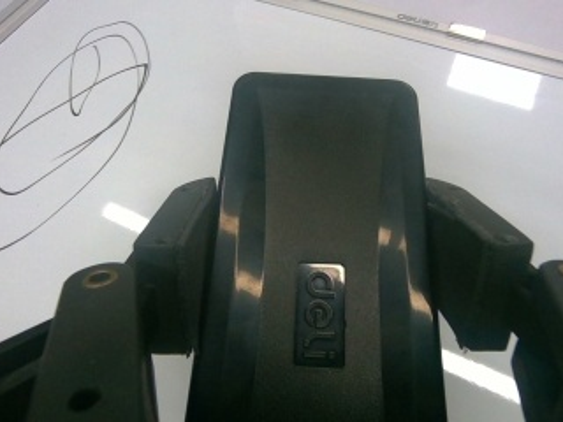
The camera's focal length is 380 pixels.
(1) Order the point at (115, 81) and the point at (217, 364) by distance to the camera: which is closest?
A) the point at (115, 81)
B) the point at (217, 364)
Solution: B)
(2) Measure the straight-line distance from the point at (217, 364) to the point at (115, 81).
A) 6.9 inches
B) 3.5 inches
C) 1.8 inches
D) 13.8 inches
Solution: A)
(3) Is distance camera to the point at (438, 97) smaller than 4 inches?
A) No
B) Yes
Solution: A)
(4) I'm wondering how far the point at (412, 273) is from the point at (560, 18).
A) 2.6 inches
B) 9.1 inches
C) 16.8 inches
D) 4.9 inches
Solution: B)
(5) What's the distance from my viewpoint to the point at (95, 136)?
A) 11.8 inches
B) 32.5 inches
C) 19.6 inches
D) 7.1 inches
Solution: D)
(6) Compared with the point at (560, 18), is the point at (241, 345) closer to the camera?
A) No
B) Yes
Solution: B)
